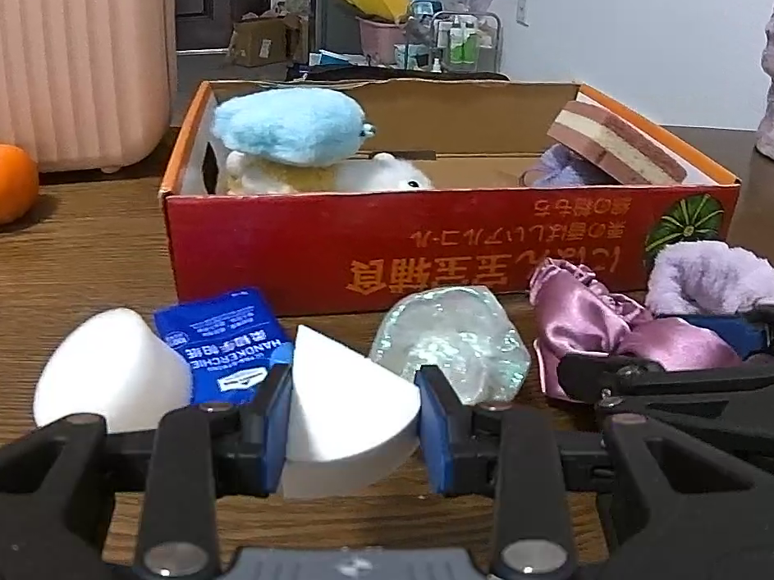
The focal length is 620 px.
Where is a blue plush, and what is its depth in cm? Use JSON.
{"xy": [299, 126], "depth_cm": 31.3}
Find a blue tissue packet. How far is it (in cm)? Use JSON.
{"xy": [226, 338], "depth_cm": 25.4}
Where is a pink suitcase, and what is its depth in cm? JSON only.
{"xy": [12, 11], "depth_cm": 38.5}
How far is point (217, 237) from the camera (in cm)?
28.4
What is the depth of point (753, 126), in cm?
90.3
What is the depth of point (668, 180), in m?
0.345
